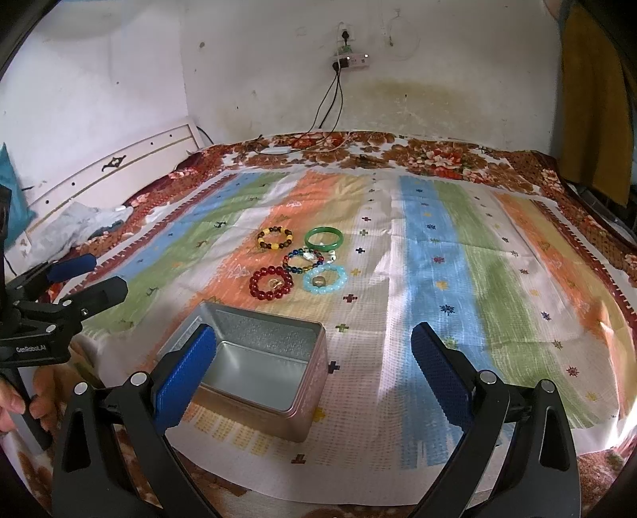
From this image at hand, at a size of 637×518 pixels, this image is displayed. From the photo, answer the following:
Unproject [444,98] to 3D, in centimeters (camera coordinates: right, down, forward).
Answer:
(58.1, -74.6, 83.1)

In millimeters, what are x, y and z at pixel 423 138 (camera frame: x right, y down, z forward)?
(485, -563, 954)

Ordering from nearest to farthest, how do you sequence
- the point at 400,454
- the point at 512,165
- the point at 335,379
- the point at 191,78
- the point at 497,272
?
1. the point at 400,454
2. the point at 335,379
3. the point at 497,272
4. the point at 512,165
5. the point at 191,78

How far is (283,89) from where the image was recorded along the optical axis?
3.287ft

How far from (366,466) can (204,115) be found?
1.62 metres

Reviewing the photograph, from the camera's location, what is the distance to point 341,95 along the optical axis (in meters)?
0.96

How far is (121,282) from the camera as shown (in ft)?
0.41

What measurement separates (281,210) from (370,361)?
17.36 inches

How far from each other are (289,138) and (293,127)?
71 mm

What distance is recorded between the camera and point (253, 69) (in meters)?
0.95

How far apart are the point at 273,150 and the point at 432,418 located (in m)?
1.16

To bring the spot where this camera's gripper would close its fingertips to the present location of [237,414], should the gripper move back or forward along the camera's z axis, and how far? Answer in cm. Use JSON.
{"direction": "forward", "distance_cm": 4.2}

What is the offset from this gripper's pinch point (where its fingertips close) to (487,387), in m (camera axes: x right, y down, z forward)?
(0.054, 0.004, -0.072)

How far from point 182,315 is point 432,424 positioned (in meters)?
0.34

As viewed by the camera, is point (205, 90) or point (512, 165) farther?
point (205, 90)

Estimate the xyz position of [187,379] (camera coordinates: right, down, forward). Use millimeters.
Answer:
(-50, 45, 76)

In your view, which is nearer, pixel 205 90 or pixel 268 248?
pixel 268 248

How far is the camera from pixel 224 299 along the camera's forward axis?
13.84 inches

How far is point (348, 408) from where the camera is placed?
20.1cm

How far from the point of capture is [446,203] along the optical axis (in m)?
0.58

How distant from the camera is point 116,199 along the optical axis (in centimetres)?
77.3

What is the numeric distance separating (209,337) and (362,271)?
30.5 cm

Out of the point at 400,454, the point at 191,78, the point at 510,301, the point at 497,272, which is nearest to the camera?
the point at 400,454

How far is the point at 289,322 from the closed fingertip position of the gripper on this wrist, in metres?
0.10

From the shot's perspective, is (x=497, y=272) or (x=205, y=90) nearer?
(x=497, y=272)

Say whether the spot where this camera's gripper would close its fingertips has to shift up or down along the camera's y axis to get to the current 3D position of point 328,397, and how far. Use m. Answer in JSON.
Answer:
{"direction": "down", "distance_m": 0.097}

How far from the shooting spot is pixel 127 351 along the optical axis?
9.96 inches
